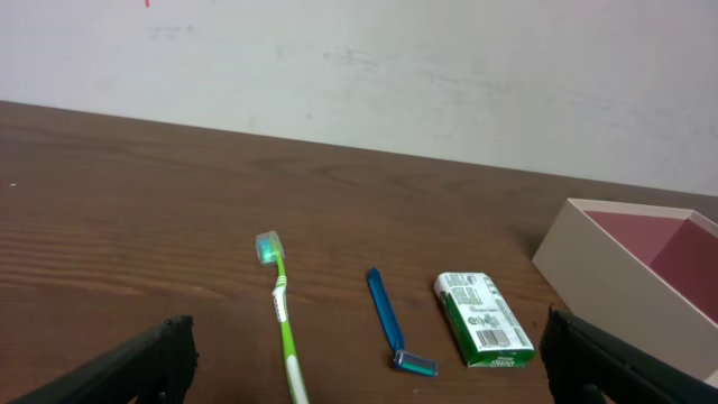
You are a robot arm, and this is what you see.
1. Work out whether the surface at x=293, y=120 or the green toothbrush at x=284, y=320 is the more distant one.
Measured from the camera, the farther of the surface at x=293, y=120 and the green toothbrush at x=284, y=320 is the surface at x=293, y=120.
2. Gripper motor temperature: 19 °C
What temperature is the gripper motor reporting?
19 °C
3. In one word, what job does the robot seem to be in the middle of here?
Packing
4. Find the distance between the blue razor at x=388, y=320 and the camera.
Relative to the camera, the blue razor at x=388, y=320 sits at a depth of 30.9 cm.
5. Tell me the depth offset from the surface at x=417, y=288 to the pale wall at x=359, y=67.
The difference in camera distance, the pale wall at x=359, y=67 minus the surface at x=417, y=288, is 18.9 cm.
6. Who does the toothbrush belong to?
I can't tell who owns it from the photo.
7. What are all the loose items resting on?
A brown wooden surface
